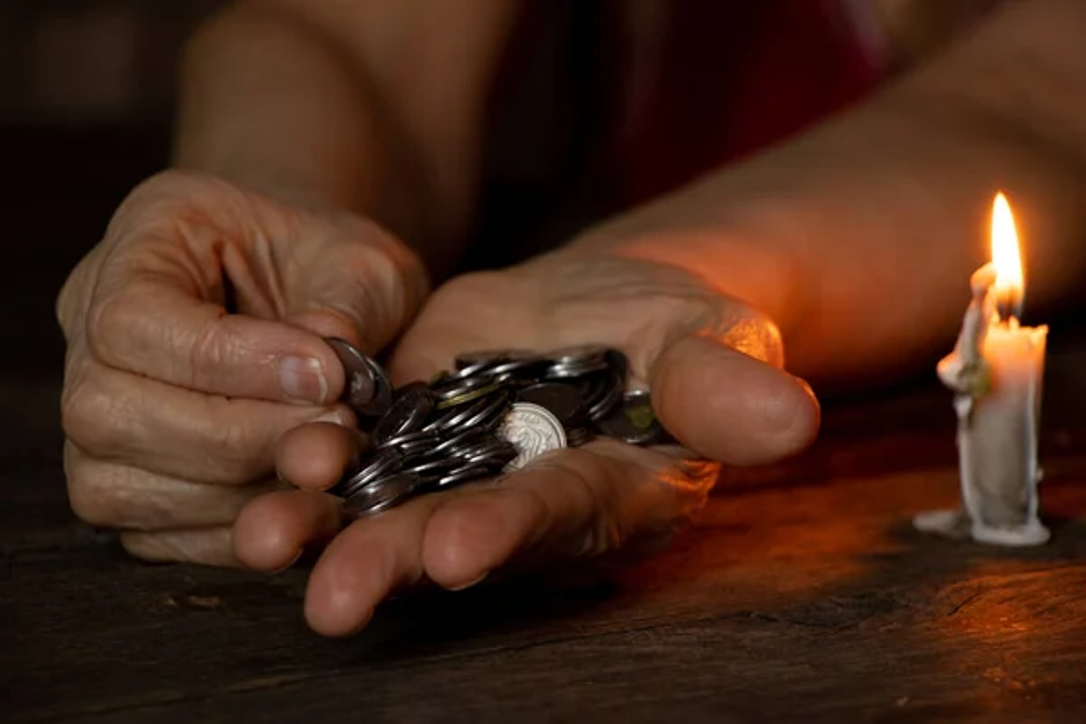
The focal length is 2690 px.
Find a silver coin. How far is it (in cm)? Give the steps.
Pixel: (531, 433)
Edges: (505, 466), (552, 415)
Span in pixels = √((552 − 505)² + (466 − 415)²) = 69 px
Real span ≈ 1.5 cm
Distance = focal length × real span ÷ span in pixels = 2690 × 1.5 ÷ 69 = 58.5 cm
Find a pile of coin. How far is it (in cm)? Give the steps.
Pixel: (484, 419)
Edges: (332, 491), (647, 393)
Span in pixels = √((647 − 332)² + (491 − 393)²) = 330 px
Real span ≈ 7.2 cm
Distance = focal length × real span ÷ span in pixels = 2690 × 7.2 ÷ 330 = 58.7 cm
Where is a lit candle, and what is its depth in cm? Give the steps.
Pixel: (994, 404)
Edges: (990, 542), (1001, 194)
Span in pixels = √((1001 − 990)² + (542 − 194)²) = 348 px
Real span ≈ 7.7 cm
Distance = focal length × real span ÷ span in pixels = 2690 × 7.7 ÷ 348 = 59.5 cm
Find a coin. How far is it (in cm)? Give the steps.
Pixel: (362, 379)
Edges: (337, 337), (382, 413)
Span in pixels = √((382 − 337)² + (413 − 337)²) = 88 px
Real span ≈ 1.9 cm
Distance = focal length × real span ÷ span in pixels = 2690 × 1.9 ÷ 88 = 58.1 cm
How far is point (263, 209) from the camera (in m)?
0.638
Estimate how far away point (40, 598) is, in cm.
58.3
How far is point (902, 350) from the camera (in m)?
0.749
